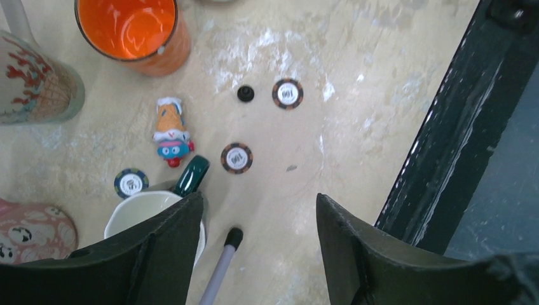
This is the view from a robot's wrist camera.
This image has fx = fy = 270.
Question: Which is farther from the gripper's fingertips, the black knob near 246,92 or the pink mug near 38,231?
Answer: The pink mug

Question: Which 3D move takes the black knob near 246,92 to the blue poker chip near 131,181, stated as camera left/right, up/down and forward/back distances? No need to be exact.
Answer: 139 millimetres to the left, 109 millimetres down, 5 millimetres back

